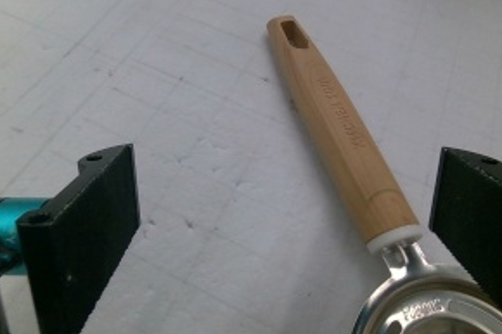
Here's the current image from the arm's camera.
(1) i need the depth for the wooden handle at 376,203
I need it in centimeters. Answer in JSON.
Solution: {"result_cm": 13.1}
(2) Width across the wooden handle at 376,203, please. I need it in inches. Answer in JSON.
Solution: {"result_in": 0.8}
